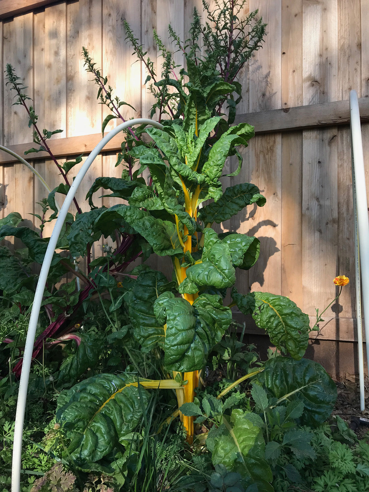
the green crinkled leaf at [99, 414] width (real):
0.19m.
